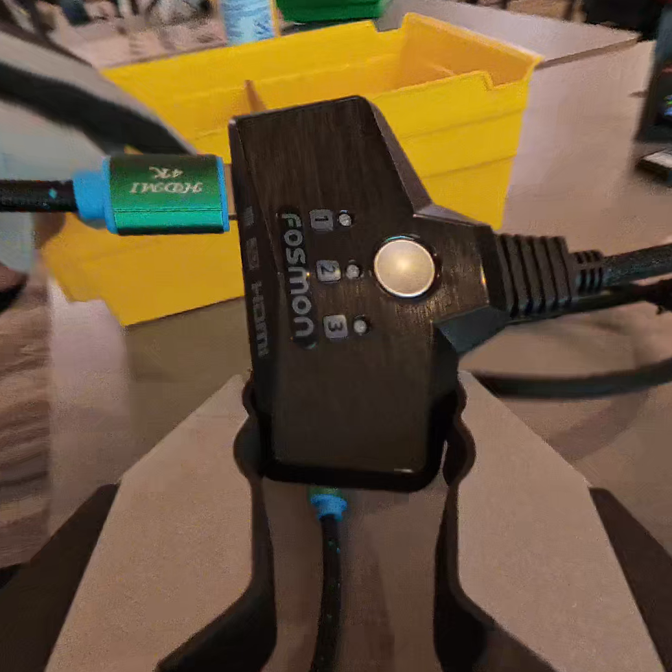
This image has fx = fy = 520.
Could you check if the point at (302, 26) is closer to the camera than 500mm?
No
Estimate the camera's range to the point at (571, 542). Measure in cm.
Approximately 7.6cm
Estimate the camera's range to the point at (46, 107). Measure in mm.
Approximately 216mm
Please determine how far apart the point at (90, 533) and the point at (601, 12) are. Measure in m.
Approximately 2.957m
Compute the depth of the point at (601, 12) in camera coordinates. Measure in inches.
Approximately 95.9in
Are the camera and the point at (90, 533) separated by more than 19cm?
No
